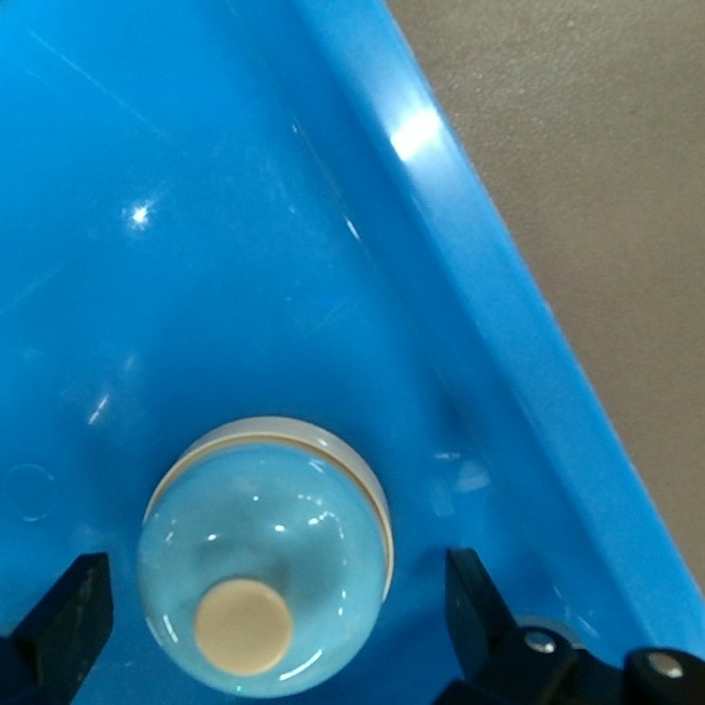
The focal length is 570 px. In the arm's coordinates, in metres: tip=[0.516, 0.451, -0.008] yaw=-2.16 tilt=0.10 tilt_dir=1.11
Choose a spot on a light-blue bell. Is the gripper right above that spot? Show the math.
Light-blue bell: pixel (266, 572)
Where the gripper would land: (278, 561)
Error right in the image ≈ 0.006 m (measured parallel to the ground, though from here the point appears left of the landing spot)
Error up in the image ≈ 0.024 m
Image right, in the arm's axes = (cos(yaw), sin(yaw)) = (cos(-2.16), sin(-2.16)) = (-0.556, -0.831)
Image up, in the arm's axes = (-sin(yaw), cos(yaw)) = (0.831, -0.556)
Move = error right × image right + error up × image up = 0.006 × (-0.556, -0.831) + 0.024 × (0.831, -0.556) = (0.017, -0.018) m
New position = tip + move = (0.516, 0.451) + (0.017, -0.018) = (0.533, 0.433) m
Distance to move = √(0.017² + (-0.018)²) = 0.025 m
Lined up (within 0.02 m)? 0.025 ≥ 0.02, so no
